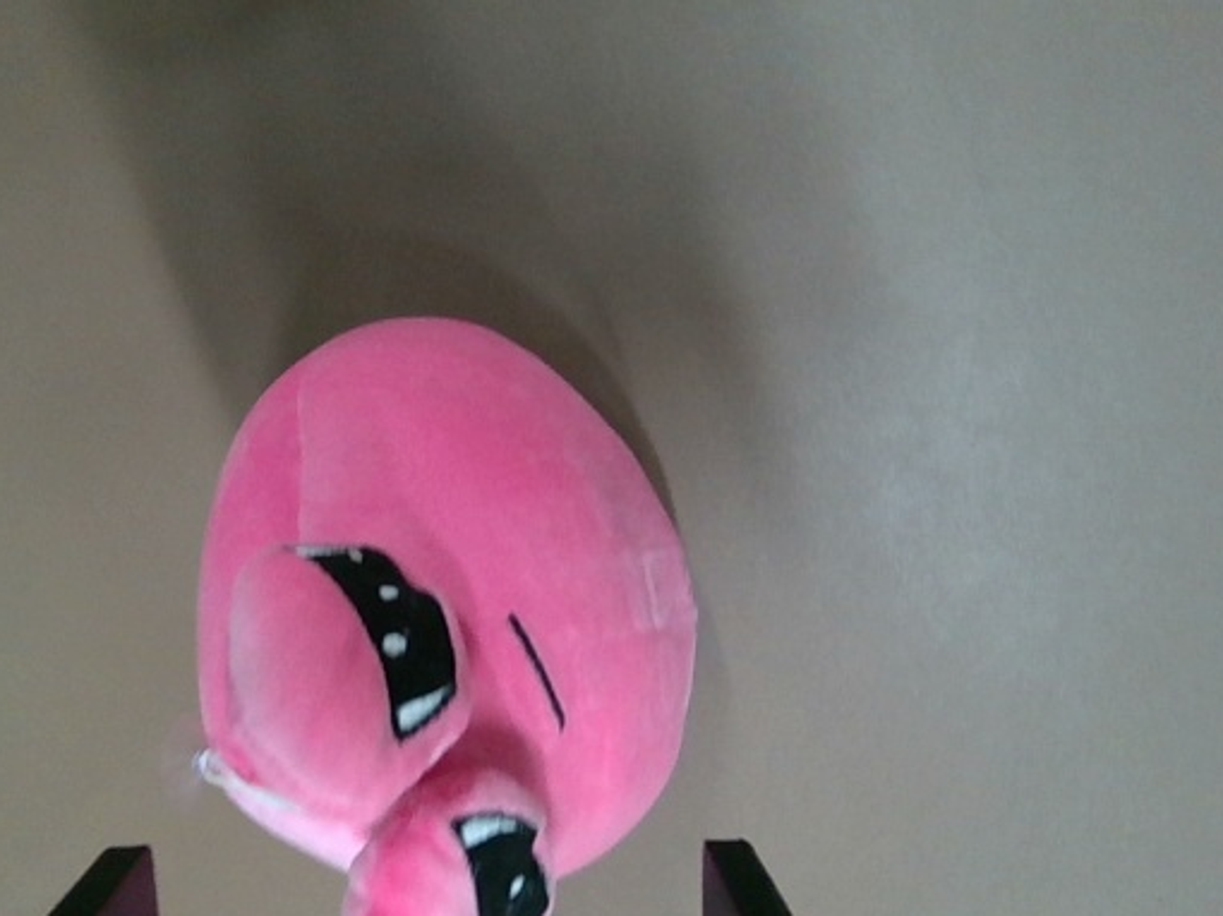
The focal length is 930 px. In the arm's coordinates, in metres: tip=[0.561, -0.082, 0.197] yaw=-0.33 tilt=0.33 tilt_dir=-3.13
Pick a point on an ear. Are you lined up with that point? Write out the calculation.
Ear: at (447, 900)
Where the gripper would land: (542, 688)
Offset right in the picture ~ -0.007 m
Offset up in the picture ~ -0.028 m
Picture right, in the arm's axes = (cos(yaw), sin(yaw)) = (cos(-0.33), sin(-0.33)) = (0.946, -0.324)
Picture up, in the arm's axes = (-sin(yaw), cos(yaw)) = (0.324, 0.946)
Move = offset right * picture right + offset up * picture up = -0.007 * (0.946, -0.324) + (-0.028) * (0.324, 0.946) = (-0.016, -0.024) m
Goal = tip + move = (0.561, -0.082) + (-0.016, -0.024) = (0.545, -0.106) m
Distance to move = sqrt((-0.016)**2 + (-0.024)**2) = 0.029 m
Lined up (within 0.02 m)? 0.029 >= 0.02, so no
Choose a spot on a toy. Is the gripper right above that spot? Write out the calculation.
Toy: at (447, 603)
Where the gripper would land: (542, 688)
Offset right in the picture ~ -0.020 m
Offset up in the picture ~ 0.026 m
Picture right, in the arm's axes = (cos(yaw), sin(yaw)) = (cos(-0.33), sin(-0.33)) = (0.946, -0.324)
Picture up, in the arm's axes = (-sin(yaw), cos(yaw)) = (0.324, 0.946)
Move = offset right * picture right + offset up * picture up = -0.020 * (0.946, -0.324) + 0.026 * (0.324, 0.946) = (-0.010, 0.031) m
Goal = tip + move = (0.561, -0.082) + (-0.010, 0.031) = (0.551, -0.051) m
Distance to move = sqrt((-0.010)**2 + 0.031**2) = 0.033 m
Lined up (within 0.02 m)? 0.033 >= 0.02, so no
